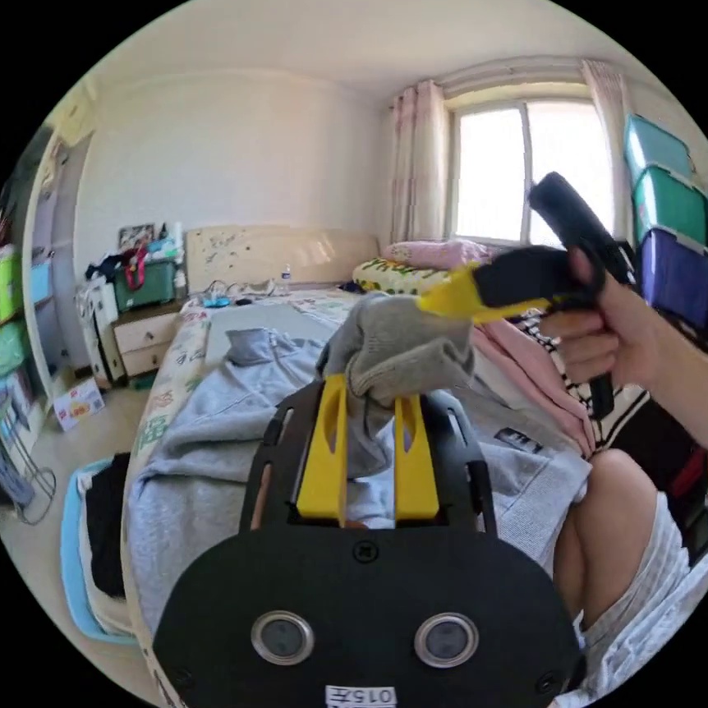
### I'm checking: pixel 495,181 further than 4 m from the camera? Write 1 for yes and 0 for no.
0

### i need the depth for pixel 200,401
0.41 m

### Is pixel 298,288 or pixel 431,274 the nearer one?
pixel 431,274

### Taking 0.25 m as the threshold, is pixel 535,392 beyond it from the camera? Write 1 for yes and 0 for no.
1

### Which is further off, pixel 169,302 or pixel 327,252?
pixel 327,252

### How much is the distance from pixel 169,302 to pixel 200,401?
1.64 m

